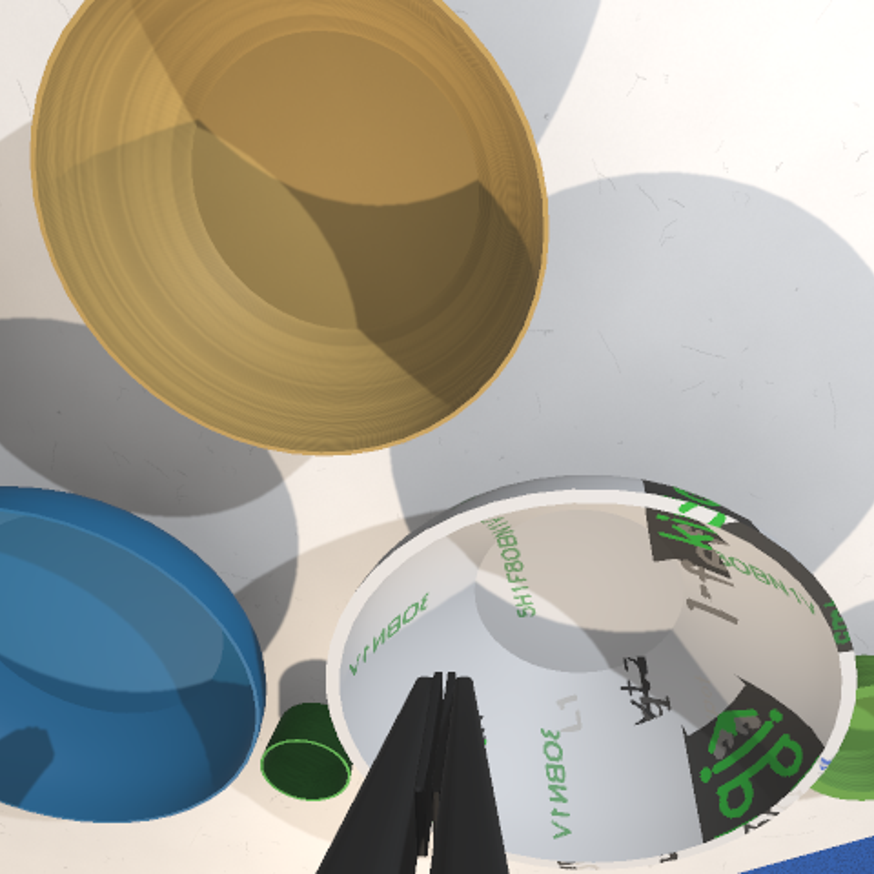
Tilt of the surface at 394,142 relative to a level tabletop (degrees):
0
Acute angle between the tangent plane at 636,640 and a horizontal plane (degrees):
0
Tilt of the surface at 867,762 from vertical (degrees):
16
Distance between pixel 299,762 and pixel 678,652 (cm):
14.2
